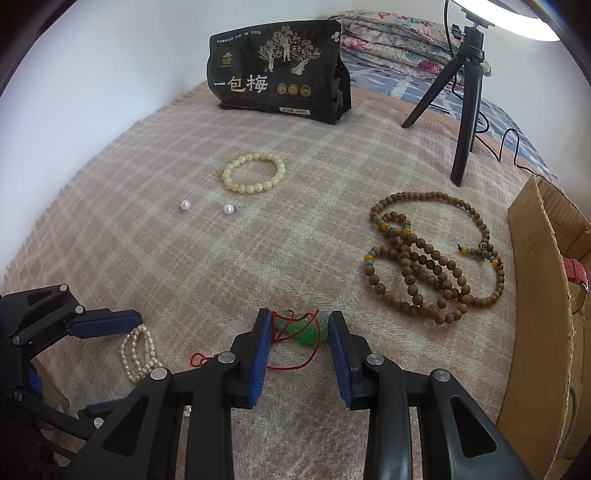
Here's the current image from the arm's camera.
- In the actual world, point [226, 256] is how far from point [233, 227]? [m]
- 0.025 m.
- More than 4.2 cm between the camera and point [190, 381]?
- Yes.
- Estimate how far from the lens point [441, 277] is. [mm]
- 122 mm.
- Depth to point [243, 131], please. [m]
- 0.253 m.
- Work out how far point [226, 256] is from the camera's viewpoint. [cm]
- 14.9 cm.
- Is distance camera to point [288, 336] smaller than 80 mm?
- No.
